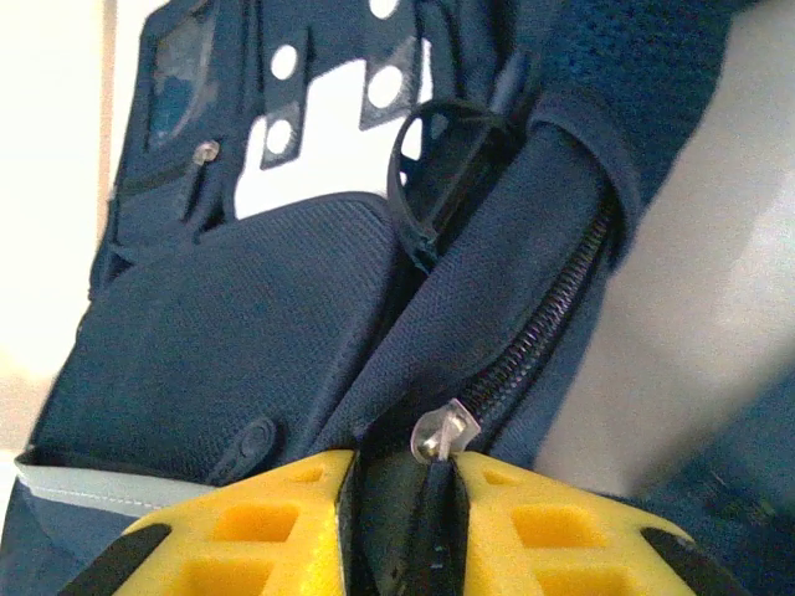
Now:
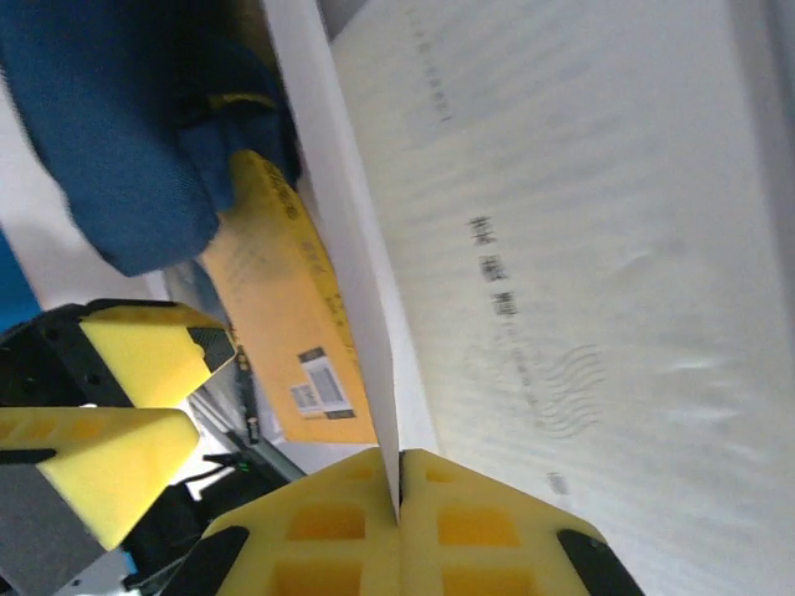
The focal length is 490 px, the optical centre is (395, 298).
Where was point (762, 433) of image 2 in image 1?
out of view
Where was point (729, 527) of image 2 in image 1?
out of view
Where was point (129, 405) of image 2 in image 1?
out of view
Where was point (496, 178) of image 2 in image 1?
out of view
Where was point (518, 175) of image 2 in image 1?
out of view
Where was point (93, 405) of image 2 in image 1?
out of view
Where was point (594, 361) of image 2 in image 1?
out of view
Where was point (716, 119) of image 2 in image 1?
out of view
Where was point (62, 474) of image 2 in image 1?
out of view
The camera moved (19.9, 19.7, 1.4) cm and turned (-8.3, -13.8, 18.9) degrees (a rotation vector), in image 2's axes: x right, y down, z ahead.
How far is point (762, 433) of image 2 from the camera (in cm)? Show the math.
In image 1: out of view, so can't triangulate
Depth by eye ~ 10.2 cm
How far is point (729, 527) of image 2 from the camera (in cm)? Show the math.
In image 1: out of view, so can't triangulate
Depth by eye ~ 11.5 cm
